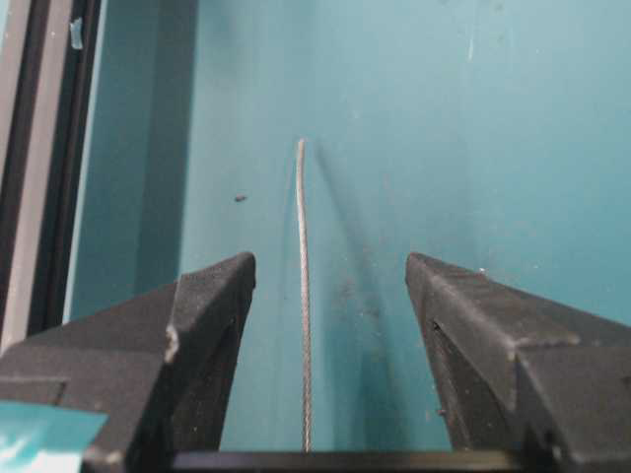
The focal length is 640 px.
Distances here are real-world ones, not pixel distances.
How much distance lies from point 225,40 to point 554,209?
126 mm

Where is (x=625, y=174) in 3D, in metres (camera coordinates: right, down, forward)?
(0.102, -0.023, 0.207)

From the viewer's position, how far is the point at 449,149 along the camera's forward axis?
0.695 ft

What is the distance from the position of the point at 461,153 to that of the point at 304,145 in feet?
0.171

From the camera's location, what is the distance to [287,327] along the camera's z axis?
19.9 centimetres

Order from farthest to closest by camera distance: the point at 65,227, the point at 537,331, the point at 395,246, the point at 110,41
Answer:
the point at 110,41
the point at 395,246
the point at 65,227
the point at 537,331

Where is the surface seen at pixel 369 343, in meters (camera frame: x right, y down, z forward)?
(0.018, 0.030, 0.197)

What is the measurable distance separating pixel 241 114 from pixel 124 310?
0.436 feet

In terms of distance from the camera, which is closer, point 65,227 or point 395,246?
point 65,227

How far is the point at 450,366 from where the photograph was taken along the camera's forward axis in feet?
0.410

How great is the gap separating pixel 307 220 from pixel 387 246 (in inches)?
1.08

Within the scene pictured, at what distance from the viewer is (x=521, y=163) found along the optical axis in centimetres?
20.9

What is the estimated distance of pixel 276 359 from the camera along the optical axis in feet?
0.644

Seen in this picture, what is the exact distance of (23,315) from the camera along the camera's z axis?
0.162 m

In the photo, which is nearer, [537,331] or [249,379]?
[537,331]

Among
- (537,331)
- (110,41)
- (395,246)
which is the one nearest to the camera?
(537,331)

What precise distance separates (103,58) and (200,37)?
3.5 centimetres

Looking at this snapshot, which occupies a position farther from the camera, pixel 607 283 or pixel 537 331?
pixel 607 283

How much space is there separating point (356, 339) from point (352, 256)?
0.026 meters

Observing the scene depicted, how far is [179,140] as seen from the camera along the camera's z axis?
216mm

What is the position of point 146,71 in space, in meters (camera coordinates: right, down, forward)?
(-0.058, -0.061, 0.223)

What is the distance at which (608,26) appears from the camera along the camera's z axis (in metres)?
0.221

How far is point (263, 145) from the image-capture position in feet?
0.705
